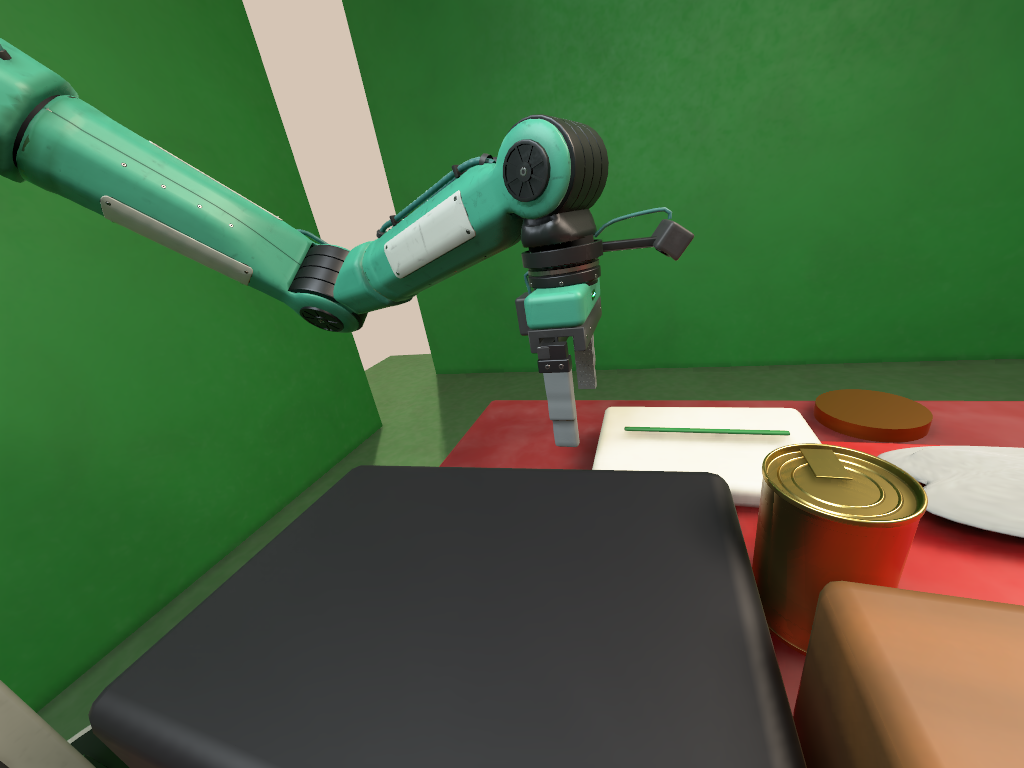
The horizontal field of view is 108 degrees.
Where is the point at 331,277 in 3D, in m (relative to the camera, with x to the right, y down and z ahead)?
(-0.235, -0.138, 0.489)

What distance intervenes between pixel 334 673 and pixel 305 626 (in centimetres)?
3.7

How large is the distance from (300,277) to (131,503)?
3.999 feet

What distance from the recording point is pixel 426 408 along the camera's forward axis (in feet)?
7.73

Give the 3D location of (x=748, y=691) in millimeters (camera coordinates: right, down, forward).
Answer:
(80, 104, 127)

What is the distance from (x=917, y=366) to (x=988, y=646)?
2.60 metres

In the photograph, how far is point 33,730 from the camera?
478 millimetres

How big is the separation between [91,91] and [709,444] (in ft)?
5.94

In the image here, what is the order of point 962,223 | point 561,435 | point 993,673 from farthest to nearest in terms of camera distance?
point 962,223 → point 561,435 → point 993,673

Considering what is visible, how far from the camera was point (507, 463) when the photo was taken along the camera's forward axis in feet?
1.33

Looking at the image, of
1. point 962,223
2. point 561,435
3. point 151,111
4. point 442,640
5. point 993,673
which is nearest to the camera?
point 993,673

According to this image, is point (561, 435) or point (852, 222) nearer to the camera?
point (561, 435)

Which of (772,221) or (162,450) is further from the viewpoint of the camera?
(772,221)

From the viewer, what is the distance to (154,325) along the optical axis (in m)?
1.21

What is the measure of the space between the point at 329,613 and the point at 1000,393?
2537 mm

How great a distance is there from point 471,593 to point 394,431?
6.746ft

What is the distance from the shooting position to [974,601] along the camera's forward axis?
118mm

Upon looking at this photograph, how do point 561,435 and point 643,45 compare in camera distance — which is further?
point 643,45

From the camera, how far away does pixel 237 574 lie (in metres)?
0.23

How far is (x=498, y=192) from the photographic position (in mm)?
299

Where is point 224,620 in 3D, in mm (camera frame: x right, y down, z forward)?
(-156, 128, 204)

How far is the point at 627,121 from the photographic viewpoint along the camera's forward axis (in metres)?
1.90

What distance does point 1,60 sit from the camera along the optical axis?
0.32m
